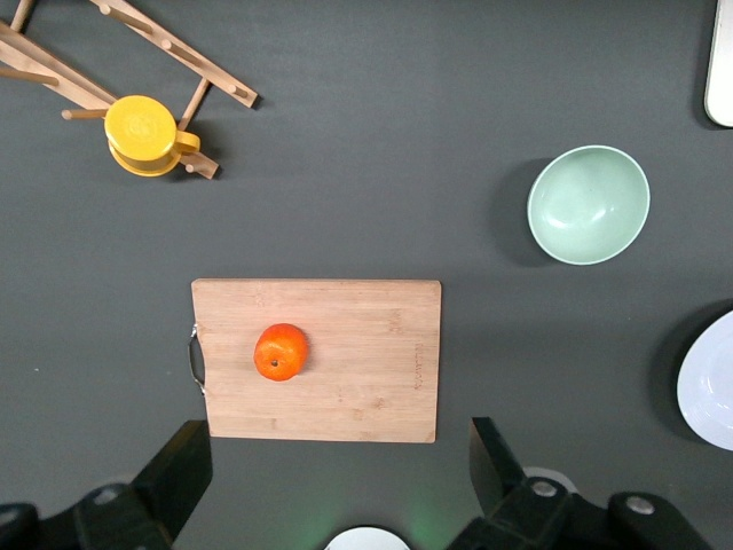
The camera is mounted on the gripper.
the orange at (281, 351) separation from fingertips - 0.401 m
